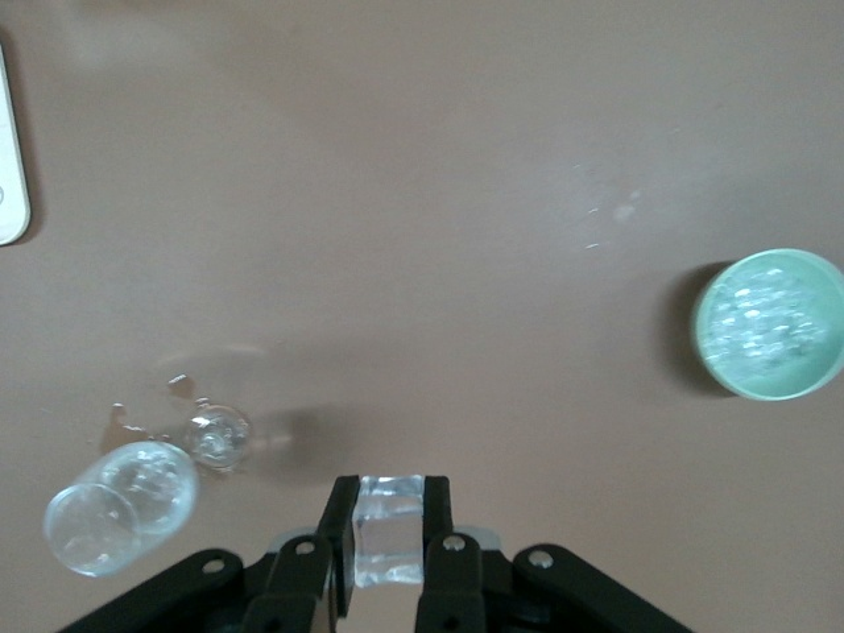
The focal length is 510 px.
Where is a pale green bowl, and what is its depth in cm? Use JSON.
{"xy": [801, 375], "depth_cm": 46.4}
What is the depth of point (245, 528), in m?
0.533
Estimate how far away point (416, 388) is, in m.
0.515
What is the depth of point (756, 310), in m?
0.476
